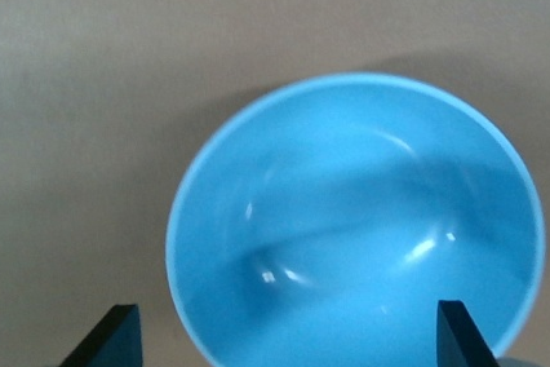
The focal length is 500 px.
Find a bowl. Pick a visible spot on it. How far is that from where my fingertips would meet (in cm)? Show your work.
Where the fingertips would meet: at (291, 312), depth ≈ 16.4 cm
Bowl: at (355, 244), depth ≈ 22.4 cm
Forward = object depth - fingertip depth = 22.4 - 16.4 = 6.0 cm
Right of the fingertips ≈ 2.5 cm
Down from the fingertips ≈ -0.8 cm
Distance = √(forward² + right² + down²) = √(6.0² + 2.5² + (-0.8)²) = 6.5 cm
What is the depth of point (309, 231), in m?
0.222
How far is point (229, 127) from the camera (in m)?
0.165
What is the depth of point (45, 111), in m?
0.216
